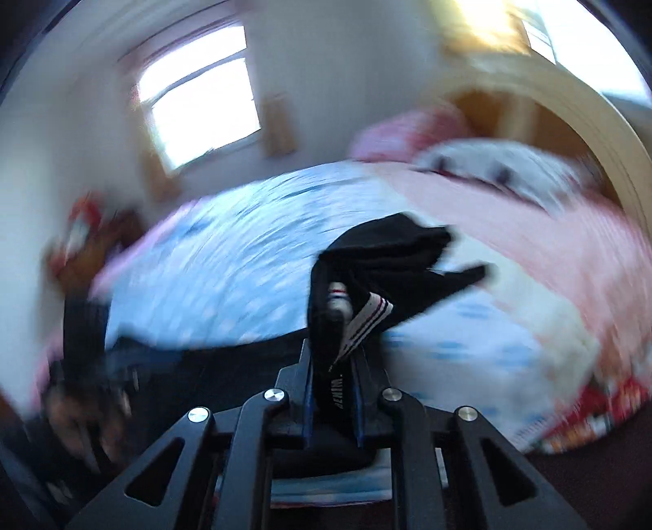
### What's the z-distance of the spot at (323, 124) from the camera?
A) 1108 mm B) 2021 mm
B)

### Is the distance from the camera to the spot at (234, 144) smaller than the distance from the camera to the spot at (470, 356)?
A) No B) Yes
A)

### Please compute the straight-line distance between the spot at (470, 356) and the spot at (172, 411).
A) 2724 mm B) 1354 mm C) 334 mm D) 673 mm
C)

### In this image, is the spot at (281, 276) over 890 mm away from the camera?
A) Yes B) No
B)

### Depth to the spot at (172, 411), please.
A) 136 mm B) 238 mm C) 417 mm
B)

### What's the distance to the spot at (356, 474) from the camera position?
A) 217 mm B) 145 mm C) 486 mm D) 325 mm
B)

### Based on this photo, what's the distance between the spot at (211, 327) and the spot at (356, 474)?
A) 629 mm B) 2549 mm C) 313 mm D) 1267 mm
C)

### In this picture, how far from the camera is the spot at (211, 327)?
A) 192 mm B) 367 mm
B)

